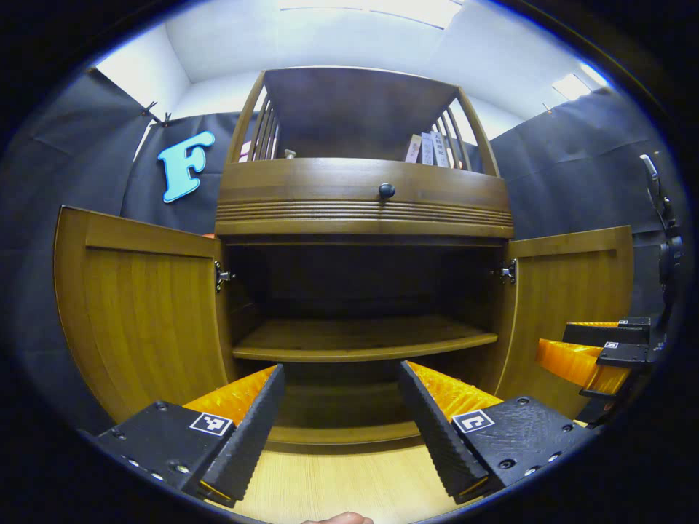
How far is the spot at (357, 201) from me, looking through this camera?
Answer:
33.1 centimeters
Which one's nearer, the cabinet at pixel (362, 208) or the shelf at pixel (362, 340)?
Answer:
the cabinet
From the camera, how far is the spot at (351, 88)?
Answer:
48.9 centimeters
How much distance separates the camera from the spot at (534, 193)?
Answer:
79.8 centimeters
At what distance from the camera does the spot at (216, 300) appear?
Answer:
31.4 centimeters
